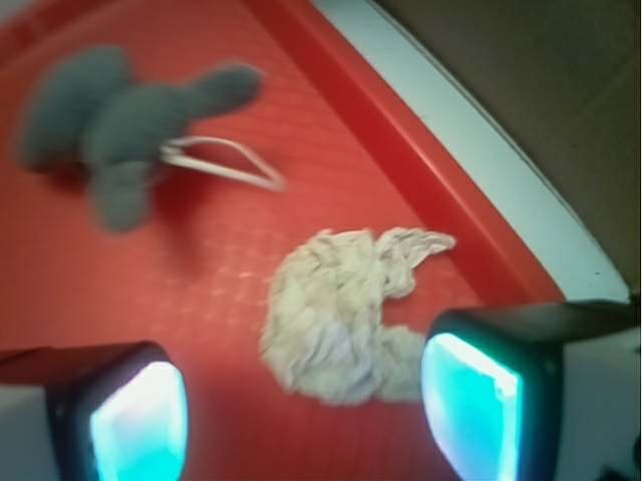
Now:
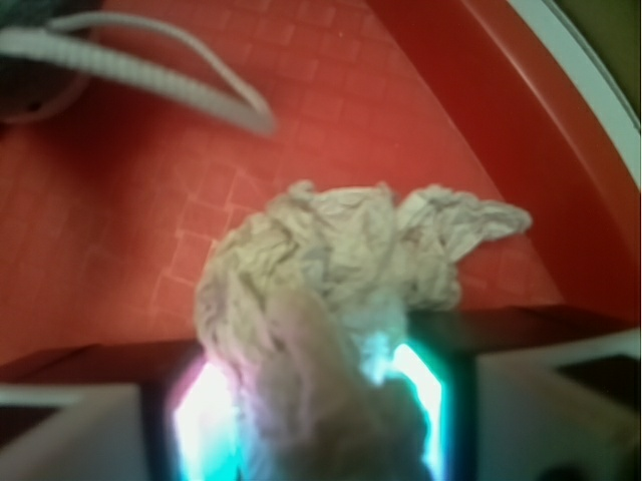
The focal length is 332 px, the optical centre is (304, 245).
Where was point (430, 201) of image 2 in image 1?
[395, 236]
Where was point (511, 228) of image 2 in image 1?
[444, 246]
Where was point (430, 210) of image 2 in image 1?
[396, 240]
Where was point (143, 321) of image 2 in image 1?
[242, 312]
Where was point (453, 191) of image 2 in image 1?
[408, 229]
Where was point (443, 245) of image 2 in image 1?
[406, 258]
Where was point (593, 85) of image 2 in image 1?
[503, 151]
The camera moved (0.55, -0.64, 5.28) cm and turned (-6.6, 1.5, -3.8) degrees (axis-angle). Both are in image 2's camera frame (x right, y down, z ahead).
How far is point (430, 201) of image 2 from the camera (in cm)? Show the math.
In image 1: (395, 236)
Lens distortion: small
Without the rotation = (395, 236) rotated by (6.6, -1.5, 3.8) degrees = (388, 203)
Parallax in x = 388 - 430 = -42 px
Pixels from centre = 388 - 304 = 84 px
Depth = (focal length · move right - pixels from centre · move ahead) / parallax = (332 · 0.55 - 84 · 5.28) / (-42) = (182.6 - 443.52) / (-42) = -260.92 / (-42) = 6.2 cm
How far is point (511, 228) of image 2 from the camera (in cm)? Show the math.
In image 1: (444, 246)
Lens distortion: small
Without the rotation = (444, 246) rotated by (6.6, -1.5, 3.8) degrees = (435, 217)
Parallax in x = 435 - 511 = -76 px
Pixels from centre = 435 - 304 = 131 px
Depth = (focal length · move right - pixels from centre · move ahead) / parallax = (332 · 0.55 - 131 · 5.28) / (-76) = (182.6 - 691.68) / (-76) = -509.08 / (-76) = 6.7 cm
